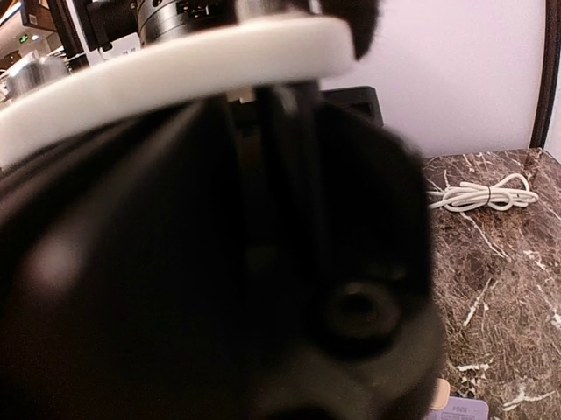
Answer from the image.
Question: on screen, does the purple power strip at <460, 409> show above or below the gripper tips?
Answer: Below.

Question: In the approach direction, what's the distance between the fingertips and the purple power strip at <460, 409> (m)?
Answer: 0.036 m.

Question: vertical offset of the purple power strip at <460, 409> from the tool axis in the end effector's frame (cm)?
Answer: 15.9 cm down.

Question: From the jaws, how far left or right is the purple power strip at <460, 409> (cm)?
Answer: 17.1 cm right.

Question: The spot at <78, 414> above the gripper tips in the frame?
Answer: No.

